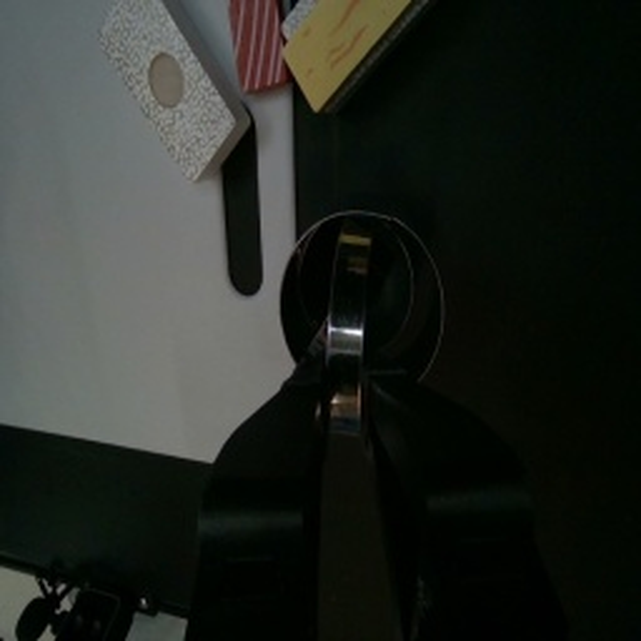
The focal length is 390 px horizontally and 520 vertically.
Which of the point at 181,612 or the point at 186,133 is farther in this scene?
the point at 181,612

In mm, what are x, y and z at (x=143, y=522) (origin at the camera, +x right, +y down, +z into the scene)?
(-141, 121, 308)

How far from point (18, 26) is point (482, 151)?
0.26 meters

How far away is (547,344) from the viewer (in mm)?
189

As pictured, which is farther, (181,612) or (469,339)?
(181,612)

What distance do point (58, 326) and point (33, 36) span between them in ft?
0.46

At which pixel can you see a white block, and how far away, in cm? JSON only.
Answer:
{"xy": [171, 96], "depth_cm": 18.3}

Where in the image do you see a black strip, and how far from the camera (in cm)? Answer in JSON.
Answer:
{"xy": [244, 226], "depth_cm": 21.7}

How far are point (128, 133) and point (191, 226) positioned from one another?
0.173 ft

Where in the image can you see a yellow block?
(351, 46)

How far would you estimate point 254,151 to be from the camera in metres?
0.20

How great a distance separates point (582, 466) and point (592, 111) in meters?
0.13

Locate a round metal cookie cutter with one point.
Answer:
(401,296)

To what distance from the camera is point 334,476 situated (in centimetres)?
24.4

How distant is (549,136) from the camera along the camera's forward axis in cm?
16.7

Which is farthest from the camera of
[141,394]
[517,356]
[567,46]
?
[141,394]

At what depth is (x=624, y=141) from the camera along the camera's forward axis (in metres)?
0.16

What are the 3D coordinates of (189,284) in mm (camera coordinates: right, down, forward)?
(-81, -16, 237)

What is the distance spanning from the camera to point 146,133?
0.22 meters

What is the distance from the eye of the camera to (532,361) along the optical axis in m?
0.19

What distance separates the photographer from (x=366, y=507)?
0.24 metres
